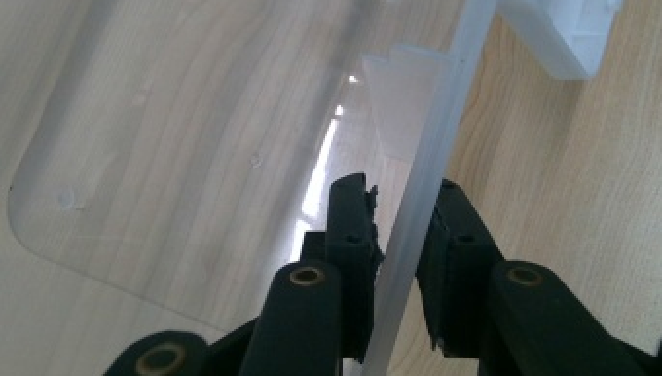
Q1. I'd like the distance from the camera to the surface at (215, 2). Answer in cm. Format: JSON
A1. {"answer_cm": 20.2}

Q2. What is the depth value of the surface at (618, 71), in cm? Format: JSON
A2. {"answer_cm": 16.7}

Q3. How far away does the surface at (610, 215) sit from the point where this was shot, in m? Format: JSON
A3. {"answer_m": 0.160}

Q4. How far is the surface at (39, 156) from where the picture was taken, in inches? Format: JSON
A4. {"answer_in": 8.1}

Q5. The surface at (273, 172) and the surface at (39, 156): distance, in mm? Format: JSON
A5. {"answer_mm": 115}

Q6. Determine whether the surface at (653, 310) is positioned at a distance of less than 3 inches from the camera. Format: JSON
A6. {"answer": false}

